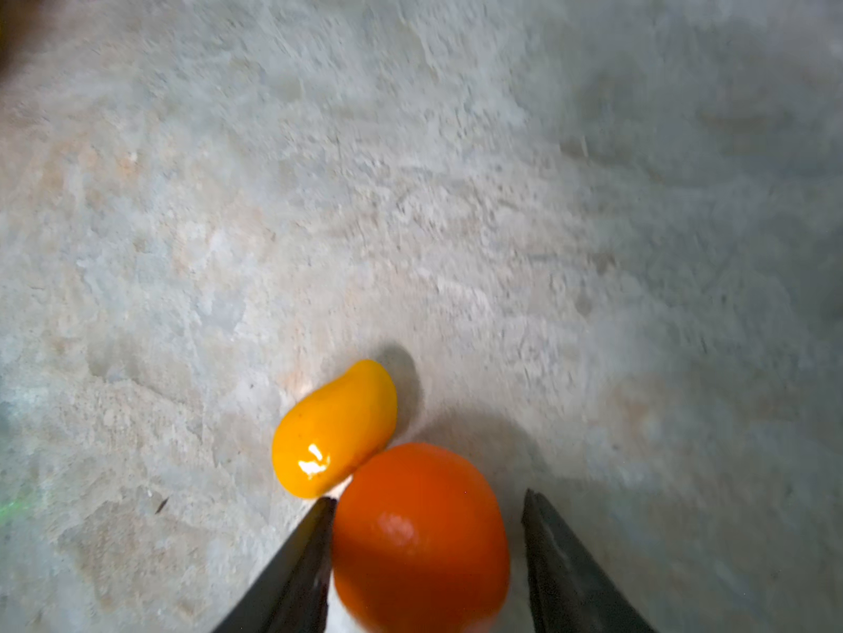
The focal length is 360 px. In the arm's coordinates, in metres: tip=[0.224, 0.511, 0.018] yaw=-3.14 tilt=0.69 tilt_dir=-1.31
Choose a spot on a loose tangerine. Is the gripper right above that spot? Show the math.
Loose tangerine: pixel (415, 542)
Going straight down, the gripper lands at: (423, 516)
Gap right in the picture ≈ 0.003 m
Gap up in the picture ≈ 0.002 m
Picture right, in the arm's axes = (cos(yaw), sin(yaw)) = (cos(-3.14), sin(-3.14)) = (-1.000, -0.002)
Picture up, in the arm's axes = (-sin(yaw), cos(yaw)) = (0.002, -1.000)
Move = gap right × picture right + gap up × picture up = 0.003 × (-1.000, -0.002) + 0.002 × (0.002, -1.000) = (-0.003, -0.002) m
Target = tip + move = (0.224, 0.511) + (-0.003, -0.002) = (0.221, 0.509) m
Distance to move = √((-0.003)² + (-0.002)²) = 0.004 m
Lined up (within 0.02 m)? 0.004 < 0.02, so yes
